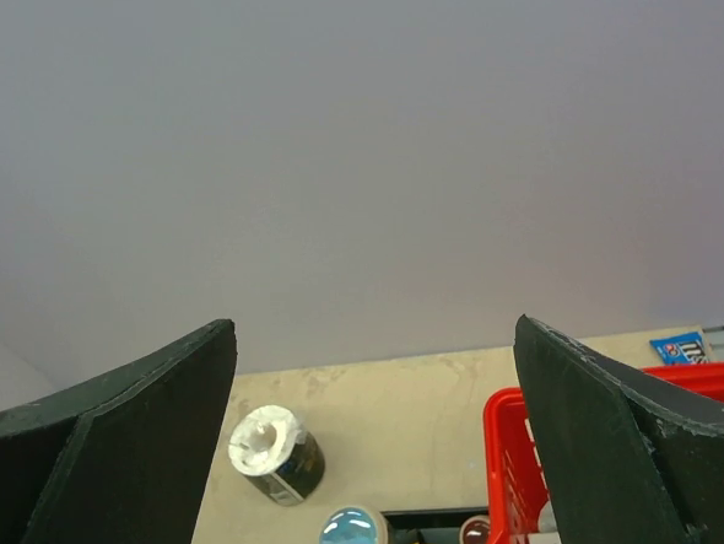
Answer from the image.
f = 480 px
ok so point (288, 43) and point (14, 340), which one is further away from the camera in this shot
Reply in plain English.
Between point (288, 43) and point (14, 340), the greater distance from the camera belongs to point (14, 340).
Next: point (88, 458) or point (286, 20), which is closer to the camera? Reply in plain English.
Of point (88, 458) and point (286, 20), the shallower in depth is point (88, 458).
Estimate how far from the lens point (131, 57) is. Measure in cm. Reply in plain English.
From the viewpoint of this photo, point (131, 57) is 49.8 centimetres away.
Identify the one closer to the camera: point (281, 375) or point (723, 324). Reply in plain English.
In the comparison between point (281, 375) and point (723, 324), the closer to the camera is point (723, 324).
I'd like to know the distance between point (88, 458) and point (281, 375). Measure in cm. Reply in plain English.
A straight line from point (88, 458) to point (281, 375) would be 78.4 centimetres long.
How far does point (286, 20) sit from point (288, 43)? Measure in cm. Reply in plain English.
From point (288, 43) to point (286, 20) it is 2.1 centimetres.
